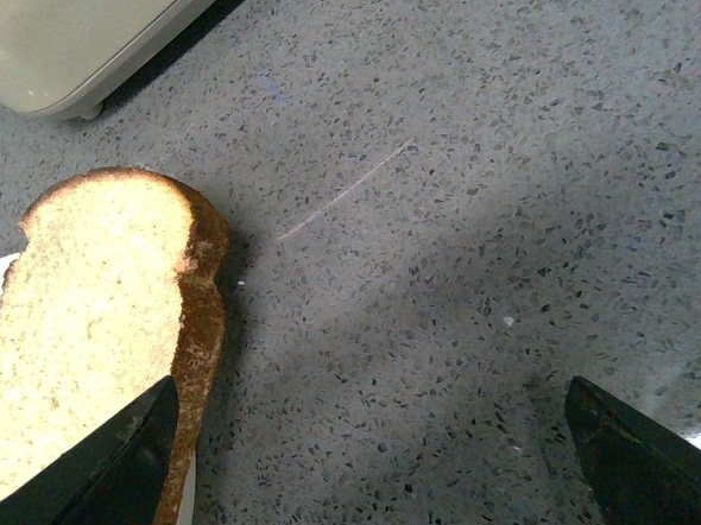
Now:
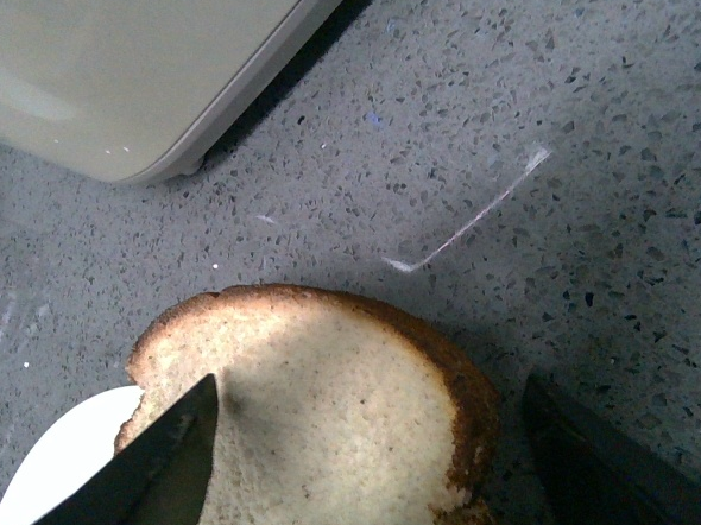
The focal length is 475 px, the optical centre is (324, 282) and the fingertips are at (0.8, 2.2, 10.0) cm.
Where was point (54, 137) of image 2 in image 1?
out of view
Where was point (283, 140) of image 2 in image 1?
[157, 101]
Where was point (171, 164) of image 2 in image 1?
[73, 106]
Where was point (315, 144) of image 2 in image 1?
[177, 105]
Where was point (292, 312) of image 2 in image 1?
[125, 181]
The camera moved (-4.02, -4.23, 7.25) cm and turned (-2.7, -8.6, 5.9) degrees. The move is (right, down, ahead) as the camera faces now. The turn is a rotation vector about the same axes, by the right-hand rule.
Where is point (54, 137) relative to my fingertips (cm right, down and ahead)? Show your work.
Same point in image 1: out of view, so can't triangulate
Estimated depth: about 13.1 cm
Right of the camera = (x - centre x) * depth / focal length = (54 - 324) * 13.1 / 475 = -7.4 cm
Down from the camera = (y - centre y) * depth / focal length = (137 - 282) * 13.1 / 475 = -4.0 cm
Offset = (right, down, depth) - fingertips = (-7.4, -4.0, 13.1) - (0.8, 2.2, 10.0) = (-8.2, -6.2, 3.1) cm
If I closed now, would that point be between the fingertips? no
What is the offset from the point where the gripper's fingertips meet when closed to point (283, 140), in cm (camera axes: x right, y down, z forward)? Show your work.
Same point in image 1: (157, 101)
Lens distortion: small
Corrected for the turn = (157, 101) rotated by (2.7, 8.6, -5.9) degrees = (213, 98)
Shift in x = 213 - 283 = -70 px
Pixels from centre = 213 - 324 = -111 px
Depth = (focal length * move right - pixels from centre * move ahead) / shift = (475 * (-4.02) - (-111) * 7.25) / (-70) = (-1909.5 - (-804.75)) / (-70) = -1104.75 / (-70) = 15.8 cm
Right of the camera = (x - centre x) * depth / focal length = (283 - 324) * 15.8 / 475 = -1.4 cm
Down from the camera = (y - centre y) * depth / focal length = (140 - 282) * 15.8 / 475 = -4.7 cm
Offset = (right, down, depth) - fingertips = (-1.4, -4.7, 15.8) - (0.8, 2.2, 10.0) = (-2.2, -6.9, 5.8) cm
If I closed now, would that point be between the fingertips? no
